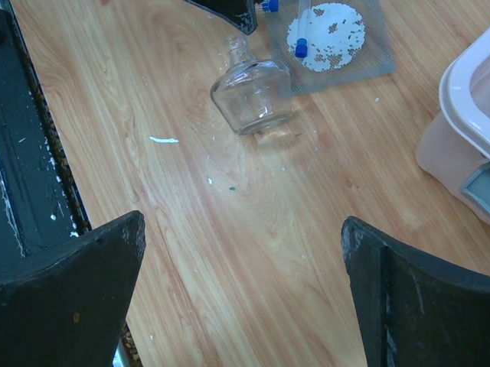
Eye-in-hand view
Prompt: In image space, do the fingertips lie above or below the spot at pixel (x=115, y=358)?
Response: above

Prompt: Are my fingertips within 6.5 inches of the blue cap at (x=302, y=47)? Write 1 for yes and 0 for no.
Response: 0

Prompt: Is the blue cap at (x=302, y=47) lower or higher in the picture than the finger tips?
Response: higher

